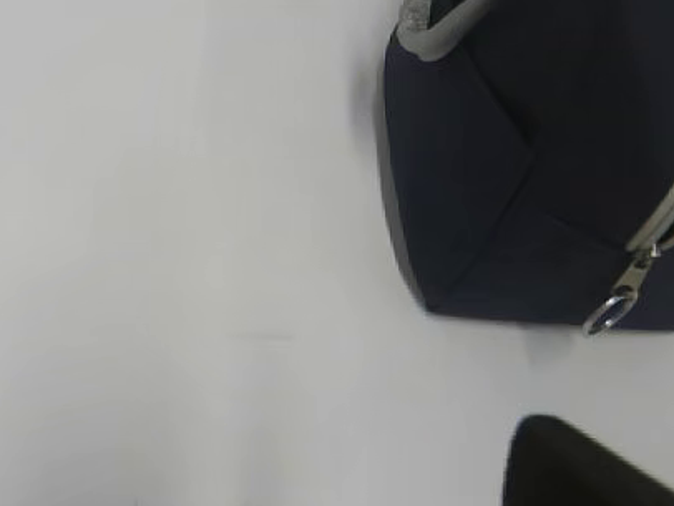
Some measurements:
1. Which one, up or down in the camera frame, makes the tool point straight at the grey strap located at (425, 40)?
Up
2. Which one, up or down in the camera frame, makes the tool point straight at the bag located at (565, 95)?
Up
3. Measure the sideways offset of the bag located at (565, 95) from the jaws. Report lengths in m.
0.132 meters right
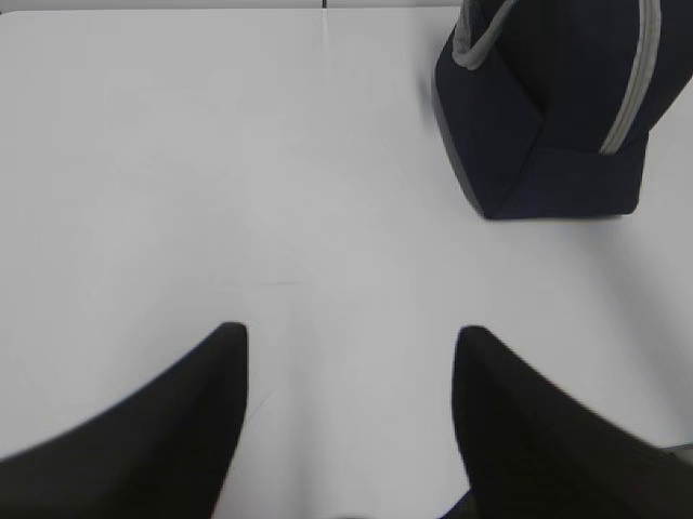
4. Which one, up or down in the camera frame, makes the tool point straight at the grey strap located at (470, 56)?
Up
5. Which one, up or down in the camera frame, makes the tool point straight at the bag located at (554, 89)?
Up
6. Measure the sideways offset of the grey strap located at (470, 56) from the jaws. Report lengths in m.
0.106 meters right
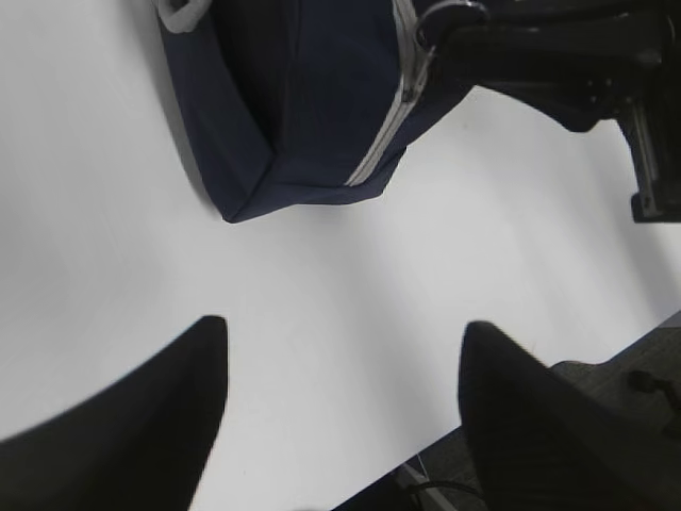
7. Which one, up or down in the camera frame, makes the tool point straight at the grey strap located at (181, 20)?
Up
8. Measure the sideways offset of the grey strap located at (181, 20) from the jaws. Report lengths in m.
0.103 meters left
